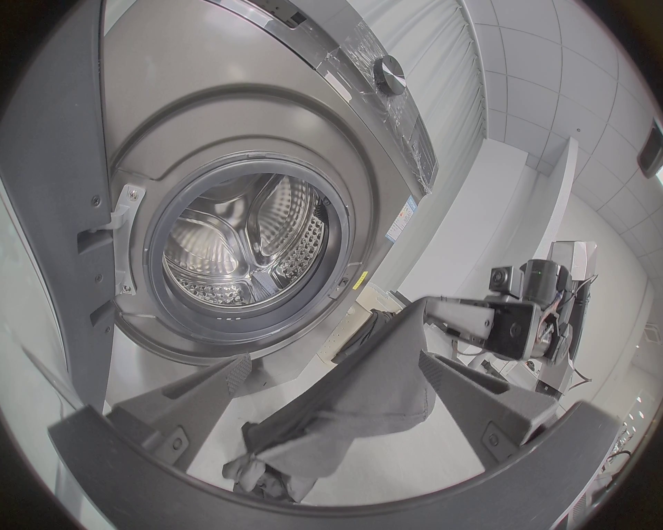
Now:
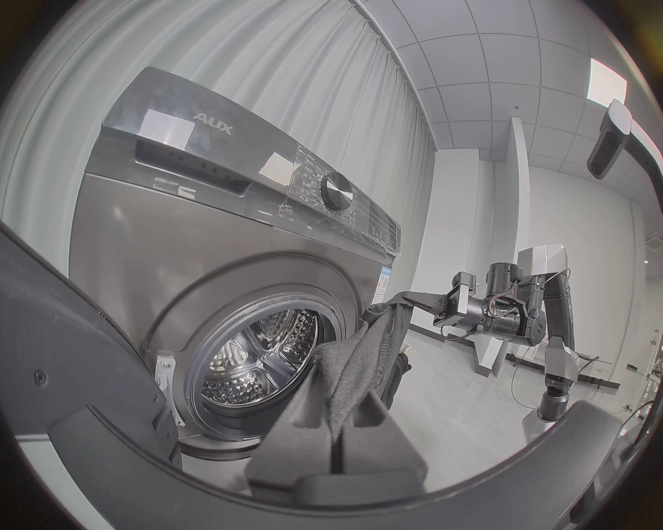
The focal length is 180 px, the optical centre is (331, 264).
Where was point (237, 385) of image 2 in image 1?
[218, 293]
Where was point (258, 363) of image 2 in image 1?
[246, 277]
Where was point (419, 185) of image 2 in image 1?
[458, 164]
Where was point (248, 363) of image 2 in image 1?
[237, 274]
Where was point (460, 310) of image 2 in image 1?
moved
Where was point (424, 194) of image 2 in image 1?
[460, 175]
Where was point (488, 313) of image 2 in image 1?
moved
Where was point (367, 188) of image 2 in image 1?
hidden
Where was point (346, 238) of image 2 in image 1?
[385, 132]
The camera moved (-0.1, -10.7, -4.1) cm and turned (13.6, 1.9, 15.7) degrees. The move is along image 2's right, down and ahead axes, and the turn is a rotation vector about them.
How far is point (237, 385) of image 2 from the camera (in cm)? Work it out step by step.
Match in image 1: (218, 293)
Lens distortion: too large to triangulate
Depth ≈ 47.0 cm
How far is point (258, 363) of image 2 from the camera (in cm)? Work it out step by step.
Match in image 1: (246, 277)
Lens distortion: too large to triangulate
Depth ≈ 57.5 cm
